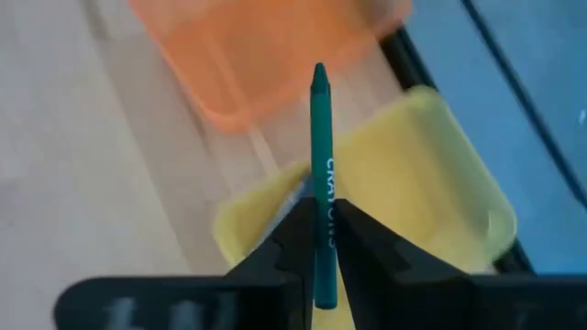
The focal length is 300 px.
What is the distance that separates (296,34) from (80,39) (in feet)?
0.582

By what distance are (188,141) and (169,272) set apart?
0.327ft

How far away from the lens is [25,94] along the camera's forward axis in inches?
8.51

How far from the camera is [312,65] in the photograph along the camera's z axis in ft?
0.894

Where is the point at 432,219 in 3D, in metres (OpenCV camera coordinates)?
(0.127, 0.050, 0.269)

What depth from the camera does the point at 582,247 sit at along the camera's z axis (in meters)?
0.322

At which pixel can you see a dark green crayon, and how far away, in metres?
(319, 137), 0.097 metres

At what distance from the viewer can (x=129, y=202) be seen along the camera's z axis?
8.63 inches

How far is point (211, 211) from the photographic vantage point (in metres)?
0.231

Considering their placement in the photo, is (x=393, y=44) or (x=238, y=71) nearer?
(x=238, y=71)

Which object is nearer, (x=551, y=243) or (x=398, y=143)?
(x=398, y=143)

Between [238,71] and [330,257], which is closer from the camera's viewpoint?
[330,257]

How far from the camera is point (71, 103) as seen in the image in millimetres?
222

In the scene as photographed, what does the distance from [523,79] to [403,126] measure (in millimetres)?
197

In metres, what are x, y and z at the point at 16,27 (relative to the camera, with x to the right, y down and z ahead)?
(-0.208, -0.103, 0.222)

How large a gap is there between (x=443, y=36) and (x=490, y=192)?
191 mm

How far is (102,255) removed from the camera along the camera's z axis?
0.209 m

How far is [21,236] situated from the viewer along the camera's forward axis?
0.201 metres
